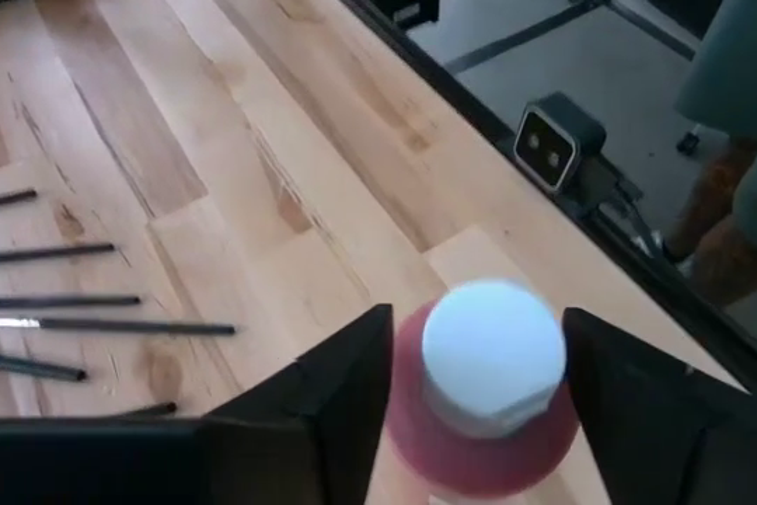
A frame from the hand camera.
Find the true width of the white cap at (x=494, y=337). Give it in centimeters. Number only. 2.6
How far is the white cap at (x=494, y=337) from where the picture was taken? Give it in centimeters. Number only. 8.6
